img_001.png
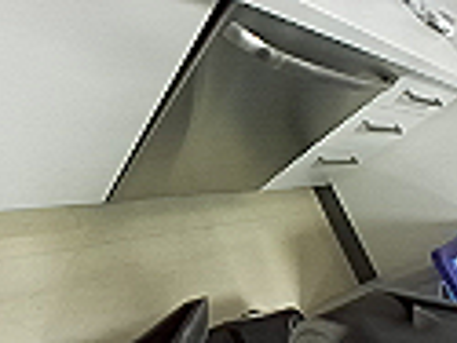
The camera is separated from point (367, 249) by 152.4cm.
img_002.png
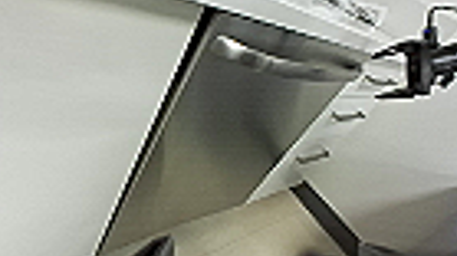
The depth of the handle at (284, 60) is 55.4cm.
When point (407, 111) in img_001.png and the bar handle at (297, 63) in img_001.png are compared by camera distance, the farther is point (407, 111) in img_001.png.
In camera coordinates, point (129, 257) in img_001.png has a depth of 107.3cm.
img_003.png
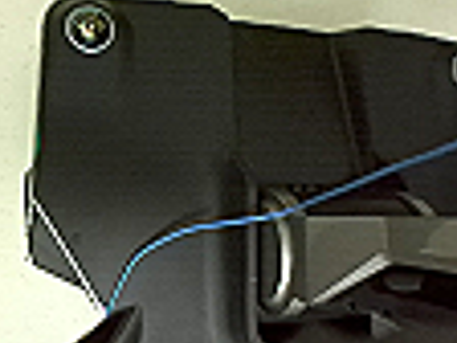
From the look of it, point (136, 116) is 40.2cm from the camera.
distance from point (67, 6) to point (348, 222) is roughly 36.1cm
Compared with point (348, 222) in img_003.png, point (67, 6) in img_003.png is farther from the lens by 8.8cm.
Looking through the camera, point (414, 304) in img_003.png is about 26.8cm away.
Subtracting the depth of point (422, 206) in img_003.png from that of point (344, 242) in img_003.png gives -10.4cm.
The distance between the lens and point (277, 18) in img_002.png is 49.9cm.
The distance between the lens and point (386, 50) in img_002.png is 67.5cm.
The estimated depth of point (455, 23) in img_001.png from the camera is 116.8cm.
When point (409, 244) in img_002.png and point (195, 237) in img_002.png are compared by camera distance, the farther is point (409, 244) in img_002.png.
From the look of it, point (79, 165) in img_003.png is 37.7cm from the camera.
